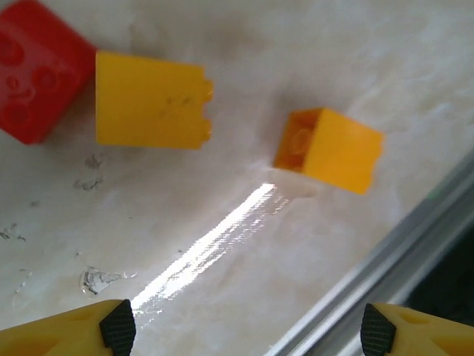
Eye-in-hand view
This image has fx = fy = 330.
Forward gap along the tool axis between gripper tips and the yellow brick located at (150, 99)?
5.4 centimetres
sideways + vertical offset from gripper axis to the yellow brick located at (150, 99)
left by 3.6 centimetres, then up by 5.2 centimetres
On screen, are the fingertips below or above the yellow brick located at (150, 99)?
below
